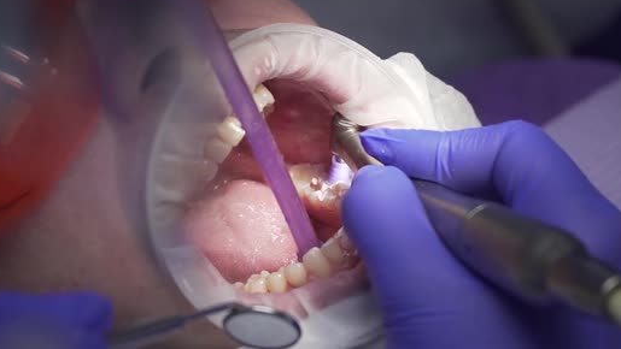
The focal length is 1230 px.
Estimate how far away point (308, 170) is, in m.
0.499
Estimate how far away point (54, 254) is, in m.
0.435
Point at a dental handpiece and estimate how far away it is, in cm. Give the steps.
Location: (502, 240)
Endpoints: (330, 143), (605, 302)
Size in the image = sqrt((605 - 330)^2 + (302 - 143)^2) = 318 px
Real size: about 9.5 cm
Depth = focal length * real size / size in the image = 1230 * 9.5 / 318 = 36.7 cm
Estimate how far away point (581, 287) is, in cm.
34.0
